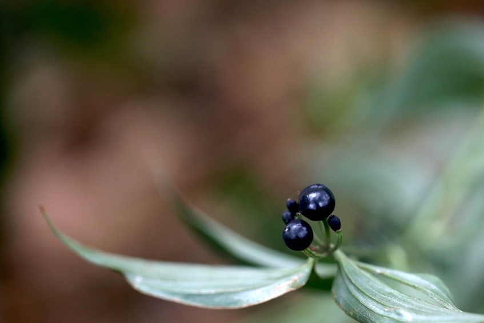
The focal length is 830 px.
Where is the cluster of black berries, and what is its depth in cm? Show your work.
Location: (311, 210)
Edge pixels: (287, 246), (328, 188)
Size in pixels = √((328 - 287)² + (246 - 188)²) = 71 px
Actual size ≈ 1.4 cm
Distance from the camera = focal length · actual size / size in pixels = 830 · 1.4 / 71 = 16.4 cm
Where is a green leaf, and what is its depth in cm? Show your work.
Location: (197, 276)
Edge pixels: (52, 230), (300, 286)
Size in pixels = √((300 - 52)² + (286 - 230)²) = 254 px
Actual size ≈ 5.3 cm
Distance from the camera = focal length · actual size / size in pixels = 830 · 5.3 / 254 = 17.3 cm
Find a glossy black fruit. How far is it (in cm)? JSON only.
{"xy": [316, 202], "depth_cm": 16.0}
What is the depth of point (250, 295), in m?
0.17
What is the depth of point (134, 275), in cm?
17.6
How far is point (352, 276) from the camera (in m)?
0.17
